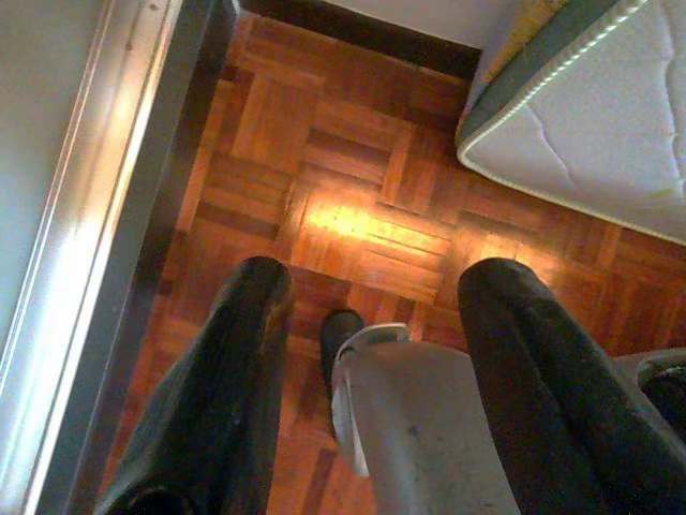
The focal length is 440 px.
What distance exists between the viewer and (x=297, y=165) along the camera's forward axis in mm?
610

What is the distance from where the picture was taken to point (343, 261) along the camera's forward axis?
61.7 centimetres

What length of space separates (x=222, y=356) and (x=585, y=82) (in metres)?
0.336

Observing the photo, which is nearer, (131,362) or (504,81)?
(504,81)

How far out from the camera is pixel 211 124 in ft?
1.960

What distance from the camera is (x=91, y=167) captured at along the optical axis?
1.462 feet

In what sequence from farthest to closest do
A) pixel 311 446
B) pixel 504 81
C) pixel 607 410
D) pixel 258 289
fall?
pixel 311 446 → pixel 504 81 → pixel 258 289 → pixel 607 410

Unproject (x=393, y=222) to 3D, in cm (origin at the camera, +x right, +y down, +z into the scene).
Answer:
(7.1, -5.0, 62.3)

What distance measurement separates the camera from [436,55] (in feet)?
1.947

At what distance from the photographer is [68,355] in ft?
1.482

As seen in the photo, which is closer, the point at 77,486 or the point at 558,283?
the point at 77,486

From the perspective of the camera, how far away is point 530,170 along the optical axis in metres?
0.536

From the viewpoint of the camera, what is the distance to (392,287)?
62.5cm

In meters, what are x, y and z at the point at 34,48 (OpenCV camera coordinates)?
(-0.259, -0.175, 0.363)

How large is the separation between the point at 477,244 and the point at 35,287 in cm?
54.3

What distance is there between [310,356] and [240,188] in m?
0.255

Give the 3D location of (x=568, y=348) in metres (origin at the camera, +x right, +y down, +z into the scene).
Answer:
(0.035, 0.014, 0.068)

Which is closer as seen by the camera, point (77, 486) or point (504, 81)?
point (504, 81)

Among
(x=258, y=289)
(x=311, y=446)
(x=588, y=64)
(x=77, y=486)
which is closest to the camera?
(x=258, y=289)

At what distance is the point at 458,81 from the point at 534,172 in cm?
18.3

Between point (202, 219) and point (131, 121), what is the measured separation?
16.7 cm

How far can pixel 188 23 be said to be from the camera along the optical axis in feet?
1.601

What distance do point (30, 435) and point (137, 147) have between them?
1.032 feet
